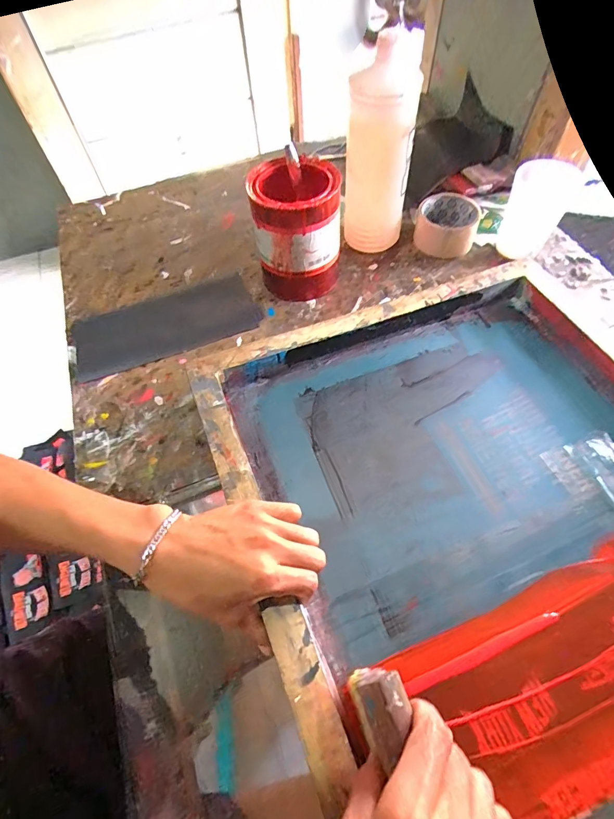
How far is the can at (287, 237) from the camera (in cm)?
51.8
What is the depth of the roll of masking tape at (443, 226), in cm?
59.0
